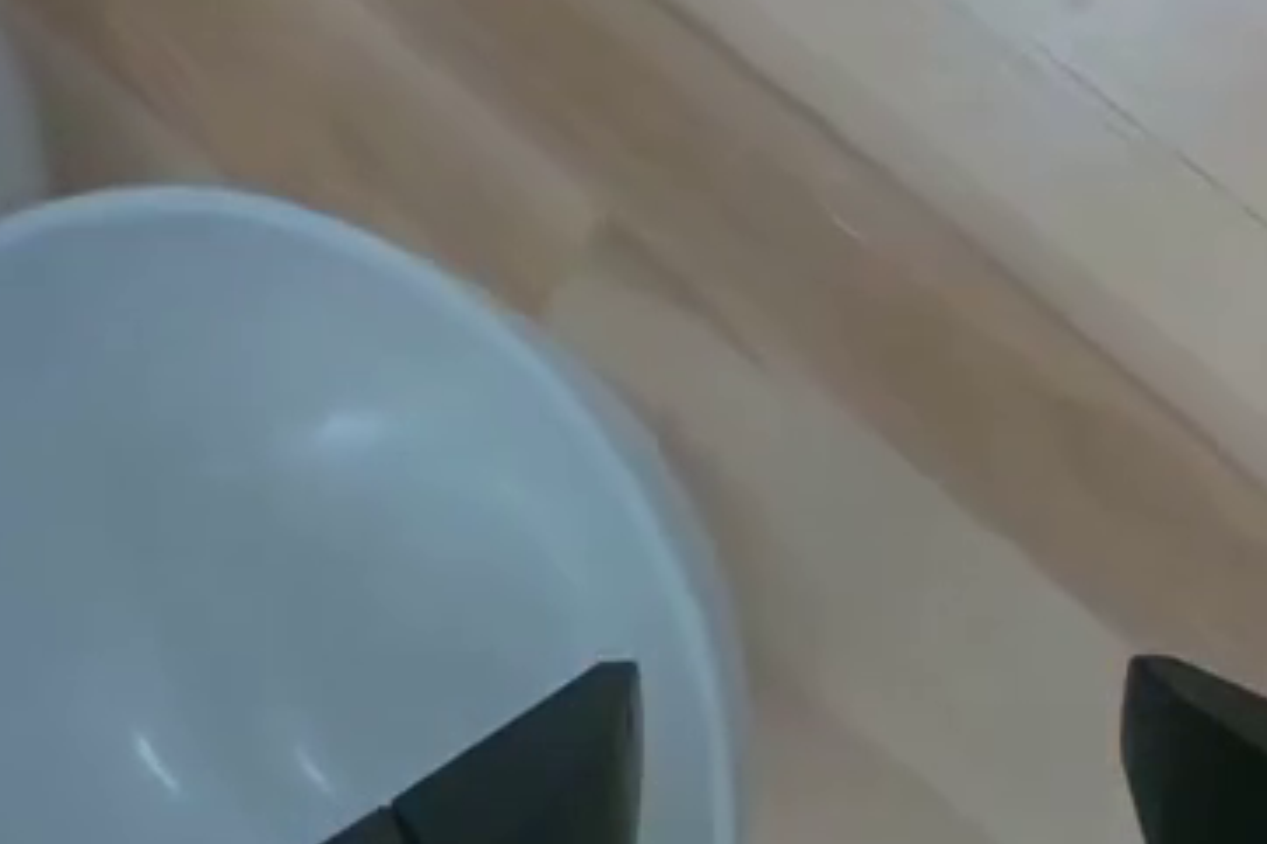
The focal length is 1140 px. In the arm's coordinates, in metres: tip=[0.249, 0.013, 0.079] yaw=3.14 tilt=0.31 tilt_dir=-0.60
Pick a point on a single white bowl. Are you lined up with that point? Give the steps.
Single white bowl: pixel (211, 569)
Where the gripper would land: (970, 517)
Offset right in the image ≈ -0.138 m
Offset up in the image ≈ -0.013 m
Image right, in the arm's axes = (cos(yaw), sin(yaw)) = (cos(3.14), sin(3.14)) = (-1.000, 0.002)
Image up, in the arm's axes = (-sin(yaw), cos(yaw)) = (-0.002, -1.000)
Move = offset right * image right + offset up * image up = -0.138 * (-1.000, 0.002) + (-0.013) * (-0.002, -1.000) = (0.138, 0.013) m
Target = tip + move = (0.249, 0.013) + (0.138, 0.013) = (0.387, 0.026) m
Length of the move = sqrt(0.138^2 + 0.013^2) = 0.139 m
Lined up (within 0.02 m)? 0.139 >= 0.02, so no
